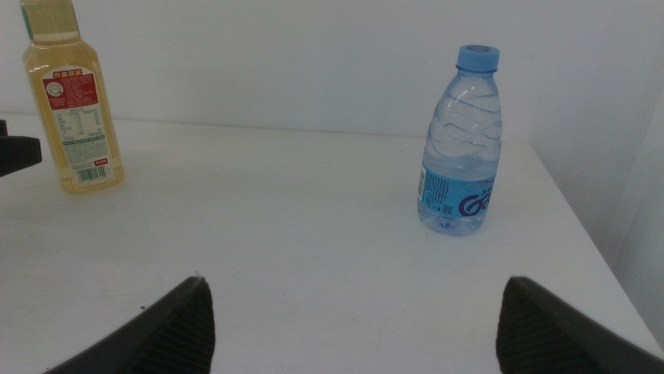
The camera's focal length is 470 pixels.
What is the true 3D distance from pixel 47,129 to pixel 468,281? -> I'd say 402mm.
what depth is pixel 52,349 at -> Somewhere near 306mm.
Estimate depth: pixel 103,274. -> 370mm.
